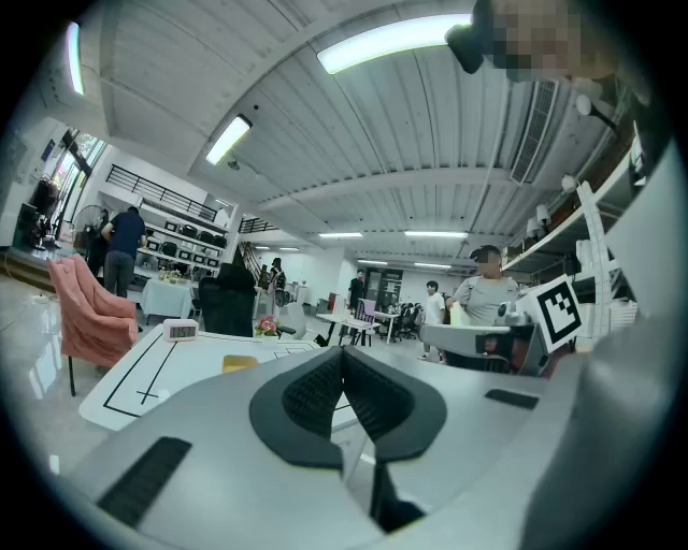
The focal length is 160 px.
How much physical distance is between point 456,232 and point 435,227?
2.671ft

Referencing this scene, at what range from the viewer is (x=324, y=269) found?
489.6 cm

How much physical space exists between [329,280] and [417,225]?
2.828 meters

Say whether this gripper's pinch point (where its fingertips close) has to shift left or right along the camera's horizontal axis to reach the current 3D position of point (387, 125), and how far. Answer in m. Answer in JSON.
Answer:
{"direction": "right", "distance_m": 0.483}

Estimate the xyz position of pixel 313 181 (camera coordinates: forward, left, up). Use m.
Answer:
(2.623, 0.516, 1.610)

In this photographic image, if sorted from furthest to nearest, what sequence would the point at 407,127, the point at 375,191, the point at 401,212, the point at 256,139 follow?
the point at 401,212, the point at 375,191, the point at 256,139, the point at 407,127

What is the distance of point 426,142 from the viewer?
1.463 m

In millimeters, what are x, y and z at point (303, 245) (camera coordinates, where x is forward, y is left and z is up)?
(5171, 1269, 870)

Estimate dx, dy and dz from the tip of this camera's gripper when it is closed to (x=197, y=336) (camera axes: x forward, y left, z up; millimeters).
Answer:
(410, 618, -219)

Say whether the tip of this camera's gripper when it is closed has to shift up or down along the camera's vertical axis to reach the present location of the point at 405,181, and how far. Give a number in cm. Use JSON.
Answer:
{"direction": "up", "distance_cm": 134.2}

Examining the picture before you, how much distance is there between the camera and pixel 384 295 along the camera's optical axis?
4993mm

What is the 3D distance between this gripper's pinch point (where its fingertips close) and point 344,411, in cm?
41.9

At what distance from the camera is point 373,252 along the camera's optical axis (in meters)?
5.748

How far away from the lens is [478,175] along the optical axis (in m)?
1.492

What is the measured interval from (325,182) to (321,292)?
3122 mm

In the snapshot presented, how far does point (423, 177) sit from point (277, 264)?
11.446 ft

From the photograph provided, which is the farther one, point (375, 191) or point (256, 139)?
point (375, 191)

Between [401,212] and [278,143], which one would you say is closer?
[278,143]

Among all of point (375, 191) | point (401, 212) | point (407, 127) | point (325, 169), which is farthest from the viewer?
point (401, 212)

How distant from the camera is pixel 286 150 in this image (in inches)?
76.96

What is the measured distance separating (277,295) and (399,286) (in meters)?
3.524

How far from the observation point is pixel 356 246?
5434 mm

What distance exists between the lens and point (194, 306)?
7.773 feet

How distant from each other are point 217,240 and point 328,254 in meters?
3.000

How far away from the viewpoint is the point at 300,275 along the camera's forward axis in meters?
5.164

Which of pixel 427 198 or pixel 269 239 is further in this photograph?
pixel 269 239

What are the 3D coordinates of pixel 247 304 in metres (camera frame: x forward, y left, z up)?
(1.219, 0.783, -0.270)
